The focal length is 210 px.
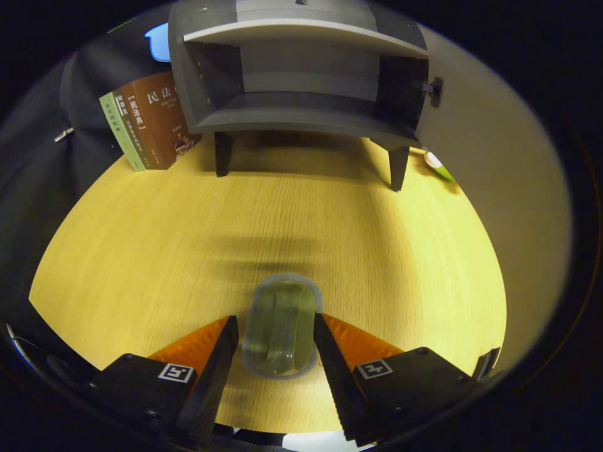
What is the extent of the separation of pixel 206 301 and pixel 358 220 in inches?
8.18

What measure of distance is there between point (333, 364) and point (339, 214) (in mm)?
203

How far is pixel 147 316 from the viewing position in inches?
6.12

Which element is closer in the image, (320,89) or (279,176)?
(279,176)

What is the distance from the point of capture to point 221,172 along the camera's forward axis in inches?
11.57

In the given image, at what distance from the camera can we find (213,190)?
27.6cm

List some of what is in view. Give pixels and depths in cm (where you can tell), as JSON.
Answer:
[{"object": "grey cabinet", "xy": [301, 75]}, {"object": "wooden table", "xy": [151, 251], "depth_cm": 20.5}, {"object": "small clear greenish container", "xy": [281, 326]}]

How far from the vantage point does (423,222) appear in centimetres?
26.4

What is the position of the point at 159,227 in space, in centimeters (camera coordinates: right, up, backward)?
(-18.7, 0.0, -22.8)

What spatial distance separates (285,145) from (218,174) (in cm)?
14.4

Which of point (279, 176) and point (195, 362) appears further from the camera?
point (279, 176)

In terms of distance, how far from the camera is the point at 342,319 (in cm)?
17.8

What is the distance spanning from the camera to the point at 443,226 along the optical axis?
0.263m

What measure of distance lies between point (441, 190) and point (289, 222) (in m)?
0.300

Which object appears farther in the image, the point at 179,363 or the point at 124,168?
the point at 124,168

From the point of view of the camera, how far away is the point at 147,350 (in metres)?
0.130

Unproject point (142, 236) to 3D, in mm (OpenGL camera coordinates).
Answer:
(-212, -15, -216)

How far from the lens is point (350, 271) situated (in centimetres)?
21.1
